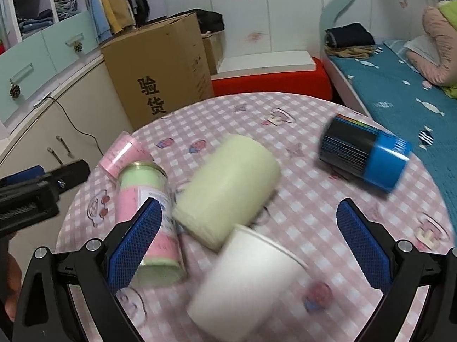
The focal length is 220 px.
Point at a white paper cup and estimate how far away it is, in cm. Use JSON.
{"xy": [248, 284], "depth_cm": 12.9}
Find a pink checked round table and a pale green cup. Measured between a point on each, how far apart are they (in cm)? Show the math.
Pink checked round table: pixel (372, 210), depth ≈ 21.3 cm
Pale green cup: pixel (227, 188), depth ≈ 19.2 cm
Difference in the image plane ≈ 16.7 cm
Depth difference = 21.3 − 19.2 = 2.1 cm
Distance = √(difference in the image plane² + depth difference²) = √(16.7² + 2.1²) = 16.8 cm
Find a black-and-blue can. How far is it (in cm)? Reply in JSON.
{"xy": [365, 157], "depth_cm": 21.3}
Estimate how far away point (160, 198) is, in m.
0.210
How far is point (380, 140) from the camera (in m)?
0.208
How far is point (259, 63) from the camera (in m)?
1.395
